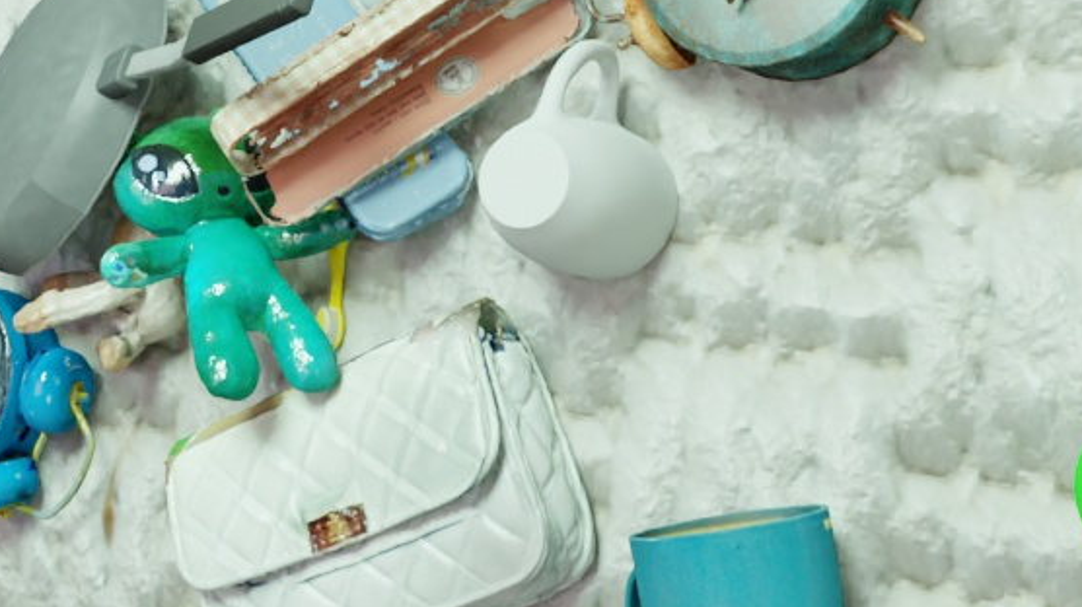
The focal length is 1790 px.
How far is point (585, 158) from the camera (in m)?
0.766
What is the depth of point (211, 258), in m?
0.841
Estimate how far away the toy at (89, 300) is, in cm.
93.4
